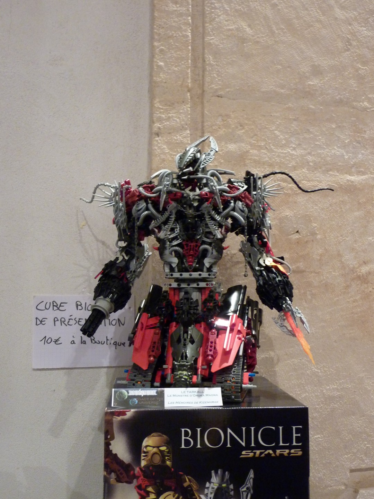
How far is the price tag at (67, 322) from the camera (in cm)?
105.8
